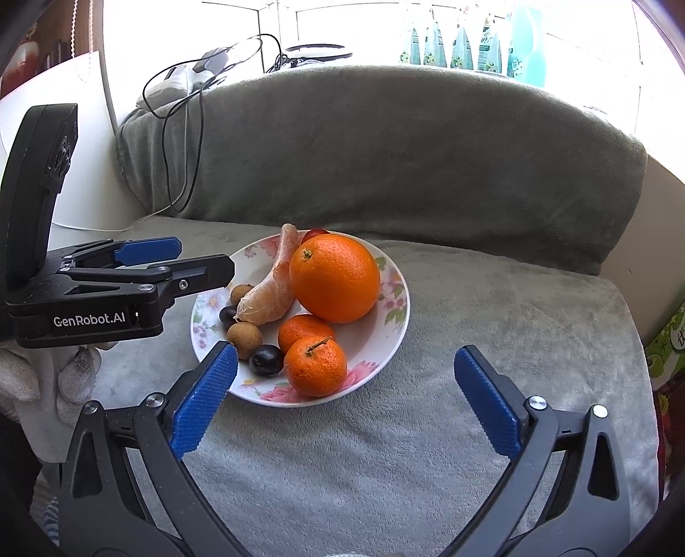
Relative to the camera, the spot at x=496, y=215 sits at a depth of 10.2 inches.
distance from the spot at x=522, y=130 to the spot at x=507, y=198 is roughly 3.1 inches
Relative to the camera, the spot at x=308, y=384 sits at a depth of 5.3 inches.
